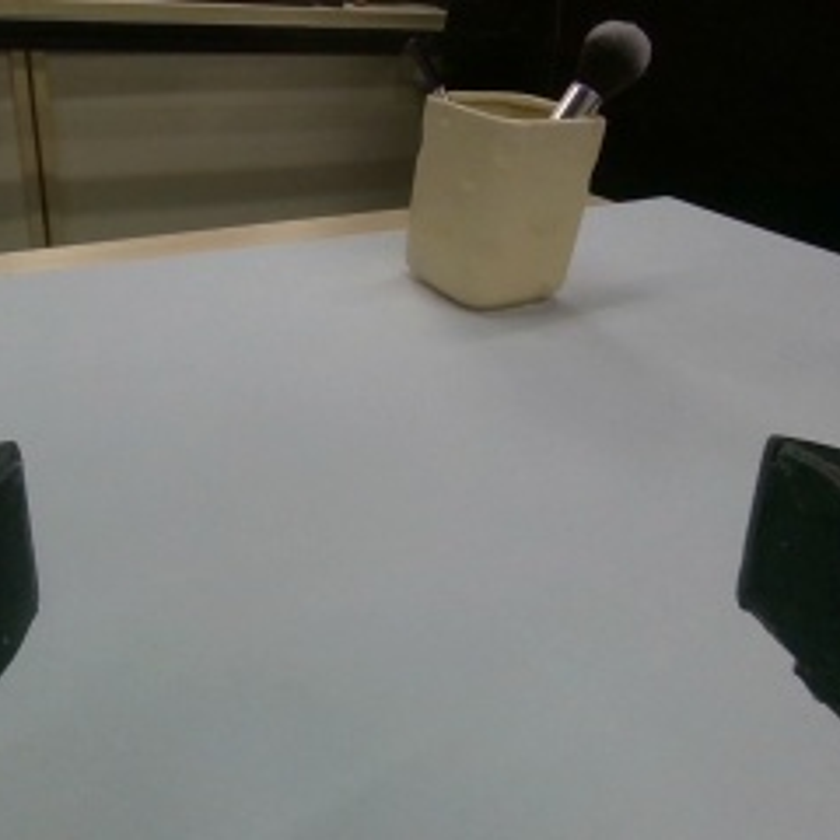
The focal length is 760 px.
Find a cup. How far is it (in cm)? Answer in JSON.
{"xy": [505, 166], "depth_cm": 39.9}
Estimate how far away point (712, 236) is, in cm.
61.6
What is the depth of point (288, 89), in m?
1.648
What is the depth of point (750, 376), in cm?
40.2
